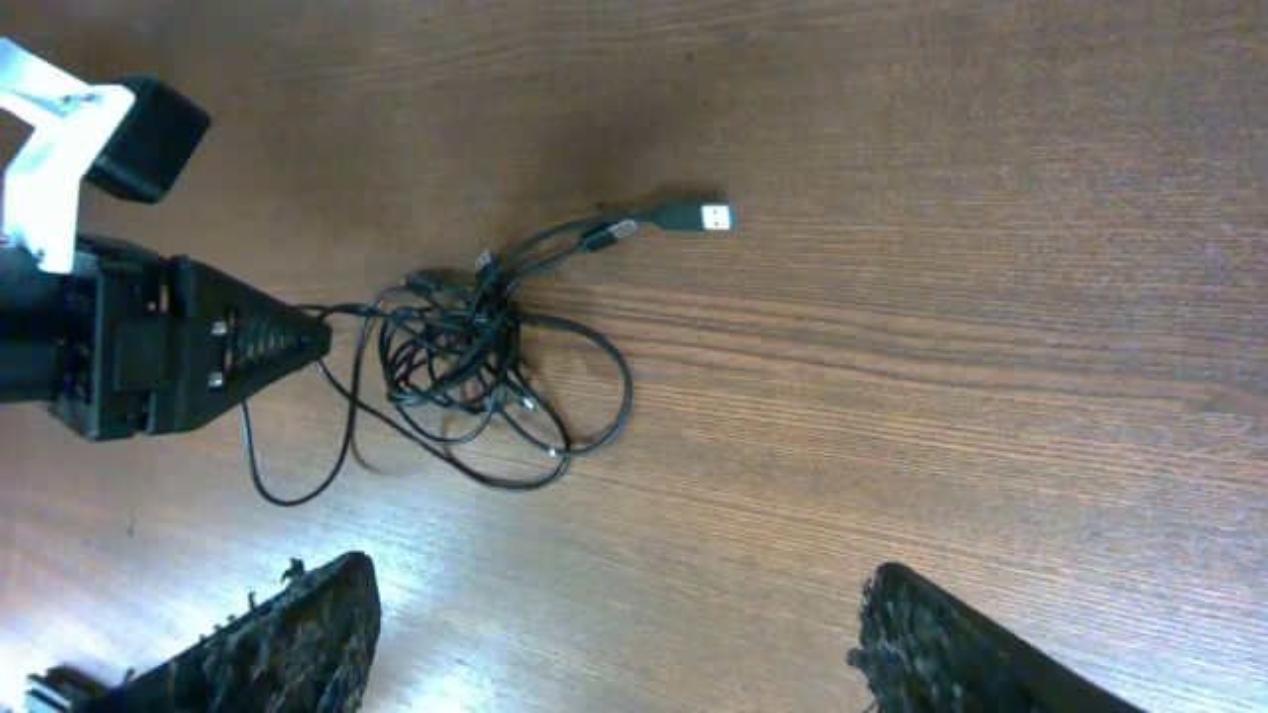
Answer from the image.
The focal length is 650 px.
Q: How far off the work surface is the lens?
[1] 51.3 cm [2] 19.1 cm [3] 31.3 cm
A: [3] 31.3 cm
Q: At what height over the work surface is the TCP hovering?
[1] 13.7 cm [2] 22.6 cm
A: [2] 22.6 cm
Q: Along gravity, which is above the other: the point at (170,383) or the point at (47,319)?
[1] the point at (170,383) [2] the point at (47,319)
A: [2] the point at (47,319)
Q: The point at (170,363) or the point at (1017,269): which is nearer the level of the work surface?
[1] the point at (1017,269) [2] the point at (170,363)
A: [1] the point at (1017,269)
